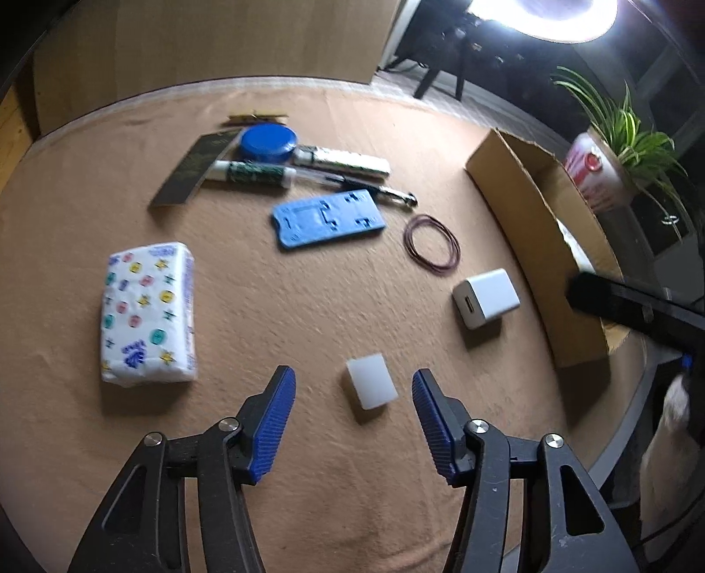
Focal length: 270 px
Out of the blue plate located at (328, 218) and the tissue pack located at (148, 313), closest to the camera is the tissue pack.
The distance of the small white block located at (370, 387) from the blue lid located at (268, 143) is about 20.2 cm.
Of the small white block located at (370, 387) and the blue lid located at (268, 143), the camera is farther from the blue lid.
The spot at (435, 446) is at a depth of 8.0 cm.
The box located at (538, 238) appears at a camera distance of 21.0 cm.
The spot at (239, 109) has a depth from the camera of 21.9 cm.
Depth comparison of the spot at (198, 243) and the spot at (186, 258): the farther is the spot at (198, 243).
